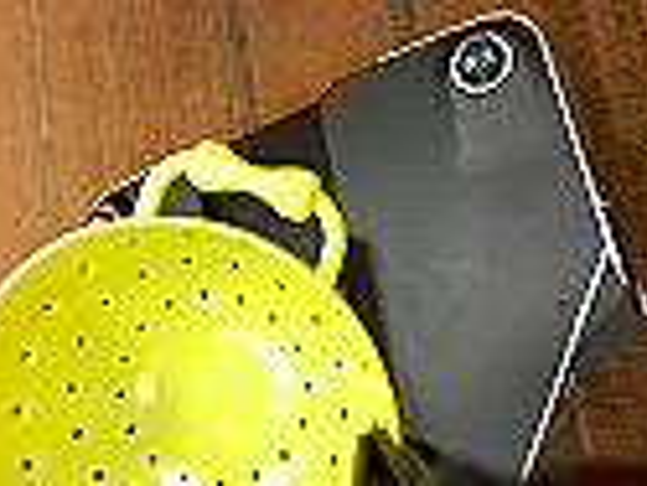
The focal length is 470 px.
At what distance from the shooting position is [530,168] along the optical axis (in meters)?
0.414

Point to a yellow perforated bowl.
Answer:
(163, 374)

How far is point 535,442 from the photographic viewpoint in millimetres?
388

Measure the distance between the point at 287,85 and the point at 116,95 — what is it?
0.438 meters

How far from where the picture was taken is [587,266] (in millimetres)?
388

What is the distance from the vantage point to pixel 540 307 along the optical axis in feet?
1.312

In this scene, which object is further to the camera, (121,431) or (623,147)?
(623,147)

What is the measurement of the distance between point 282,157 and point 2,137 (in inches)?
42.46

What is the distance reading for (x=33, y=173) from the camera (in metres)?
1.164

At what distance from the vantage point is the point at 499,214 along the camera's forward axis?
42.3cm

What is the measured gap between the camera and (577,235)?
1.296 ft

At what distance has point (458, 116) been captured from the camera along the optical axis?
436 millimetres

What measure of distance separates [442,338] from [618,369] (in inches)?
13.50

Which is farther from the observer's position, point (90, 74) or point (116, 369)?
point (90, 74)

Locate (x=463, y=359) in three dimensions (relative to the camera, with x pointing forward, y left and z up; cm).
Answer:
(42.5, -12.7, -10.6)

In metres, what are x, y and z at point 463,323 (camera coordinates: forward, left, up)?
(0.428, -0.128, -0.074)

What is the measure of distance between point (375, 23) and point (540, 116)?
45.1 centimetres

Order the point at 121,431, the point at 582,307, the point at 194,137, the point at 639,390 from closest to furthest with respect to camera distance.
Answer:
the point at 121,431 → the point at 582,307 → the point at 639,390 → the point at 194,137
